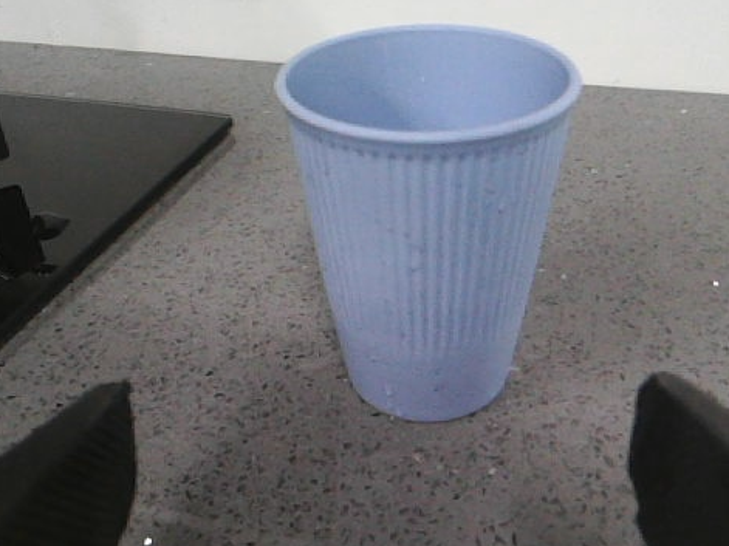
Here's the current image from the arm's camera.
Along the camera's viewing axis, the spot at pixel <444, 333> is 20.8 centimetres out.
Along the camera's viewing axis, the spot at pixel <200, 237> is 34.0 centimetres out.
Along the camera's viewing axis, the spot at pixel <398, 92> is 22.4 centimetres out.
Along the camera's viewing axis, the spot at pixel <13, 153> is 39.8 centimetres out.
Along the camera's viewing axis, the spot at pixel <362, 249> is 19.2 centimetres out.
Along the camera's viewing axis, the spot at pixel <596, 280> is 29.9 centimetres out.
